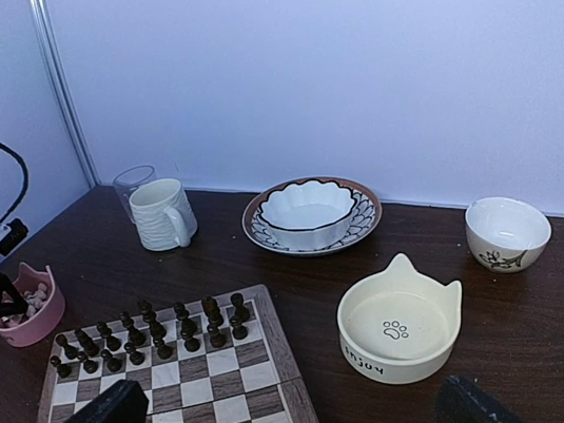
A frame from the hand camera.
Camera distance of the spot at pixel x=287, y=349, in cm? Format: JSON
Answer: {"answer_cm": 33.7}
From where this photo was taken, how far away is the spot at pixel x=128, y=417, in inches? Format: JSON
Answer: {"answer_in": 3.2}
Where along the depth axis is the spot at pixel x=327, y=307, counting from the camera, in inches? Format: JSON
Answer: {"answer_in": 16.2}
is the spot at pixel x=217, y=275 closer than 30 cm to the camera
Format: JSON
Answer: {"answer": false}
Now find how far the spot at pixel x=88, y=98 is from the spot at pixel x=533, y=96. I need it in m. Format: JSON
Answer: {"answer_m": 0.918}
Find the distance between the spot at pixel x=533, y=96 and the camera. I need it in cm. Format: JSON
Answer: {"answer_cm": 43.0}
